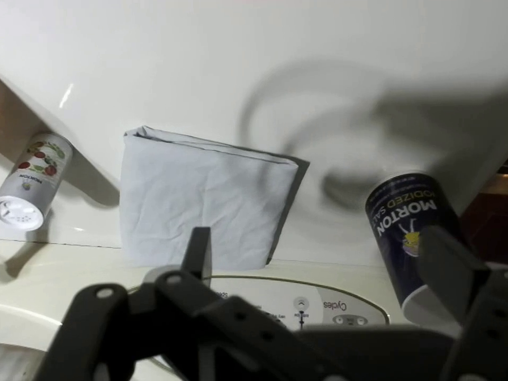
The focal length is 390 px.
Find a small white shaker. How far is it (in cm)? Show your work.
Pixel: (33, 180)
Opposite edges: (9, 226), (64, 138)
Span in pixels = √((64 − 9)² + (226 − 138)²) = 104 px
Actual span ≈ 9.4 cm
Depth = focal length × actual span ÷ span in pixels = 390 × 9.4 ÷ 104 = 35.2 cm
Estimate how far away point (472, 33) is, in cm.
31.3
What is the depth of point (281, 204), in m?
0.411
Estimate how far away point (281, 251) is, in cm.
50.7
